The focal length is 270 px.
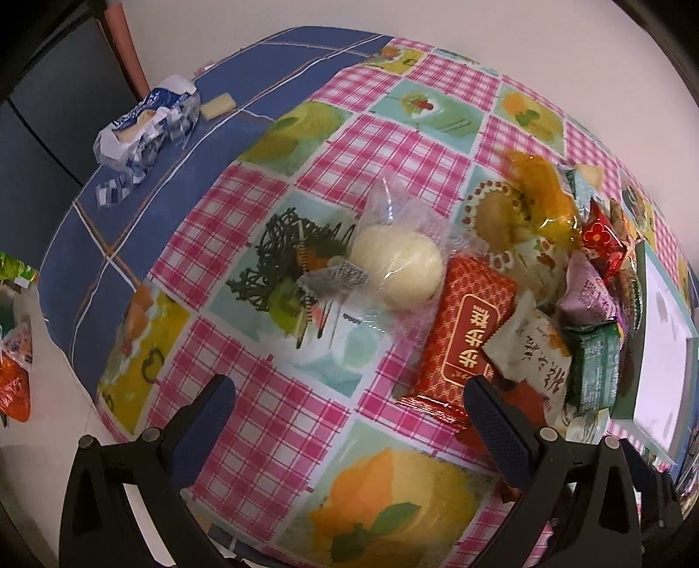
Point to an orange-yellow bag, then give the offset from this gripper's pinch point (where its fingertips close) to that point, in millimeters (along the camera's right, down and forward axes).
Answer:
(542,192), offset (161, -124, 36)

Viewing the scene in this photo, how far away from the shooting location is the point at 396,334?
0.167 metres

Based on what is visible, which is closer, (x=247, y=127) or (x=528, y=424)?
(x=528, y=424)

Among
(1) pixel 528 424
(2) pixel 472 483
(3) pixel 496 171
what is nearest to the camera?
(1) pixel 528 424

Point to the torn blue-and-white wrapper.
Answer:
(144, 118)

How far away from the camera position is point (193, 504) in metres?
0.125

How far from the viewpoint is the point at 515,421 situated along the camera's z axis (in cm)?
6.9

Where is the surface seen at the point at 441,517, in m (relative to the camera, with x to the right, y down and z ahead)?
(0.062, 0.145, 0.127)

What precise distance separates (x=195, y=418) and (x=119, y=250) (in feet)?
0.718

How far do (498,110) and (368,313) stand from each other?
1.061 feet

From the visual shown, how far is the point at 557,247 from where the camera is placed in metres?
0.189

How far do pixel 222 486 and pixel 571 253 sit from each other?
0.345 metres

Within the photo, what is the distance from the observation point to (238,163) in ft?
0.671

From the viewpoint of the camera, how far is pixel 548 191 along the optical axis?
16.1cm

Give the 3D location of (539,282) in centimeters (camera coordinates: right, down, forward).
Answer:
(15.7, -1.5, 17.9)

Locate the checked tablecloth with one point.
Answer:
(271, 420)

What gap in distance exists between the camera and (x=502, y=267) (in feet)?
0.597

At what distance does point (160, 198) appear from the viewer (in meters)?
0.197

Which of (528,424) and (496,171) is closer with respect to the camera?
(528,424)

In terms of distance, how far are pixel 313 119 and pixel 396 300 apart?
0.679 ft
